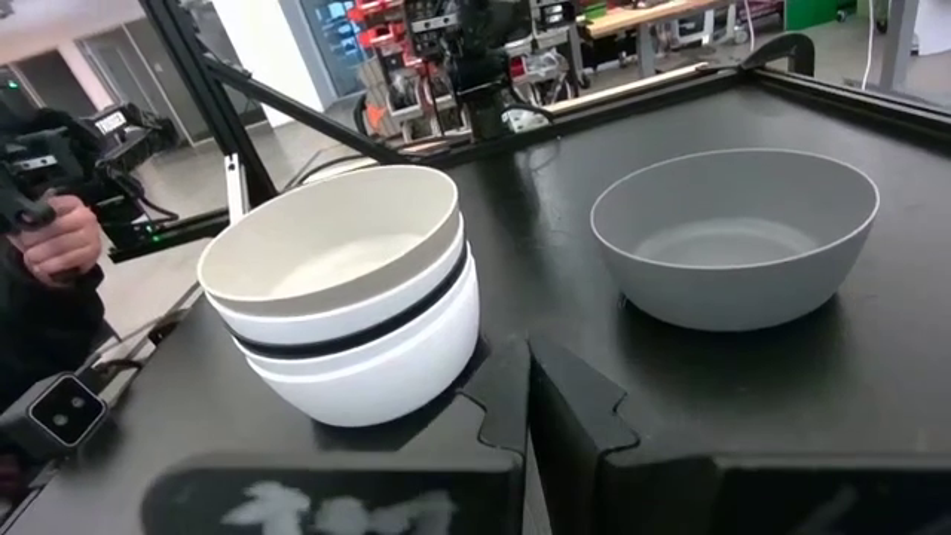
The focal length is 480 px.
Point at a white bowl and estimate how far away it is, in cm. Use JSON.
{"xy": [361, 387], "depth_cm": 26.4}
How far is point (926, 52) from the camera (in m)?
2.707
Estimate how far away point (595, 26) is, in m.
2.085
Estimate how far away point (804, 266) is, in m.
0.231
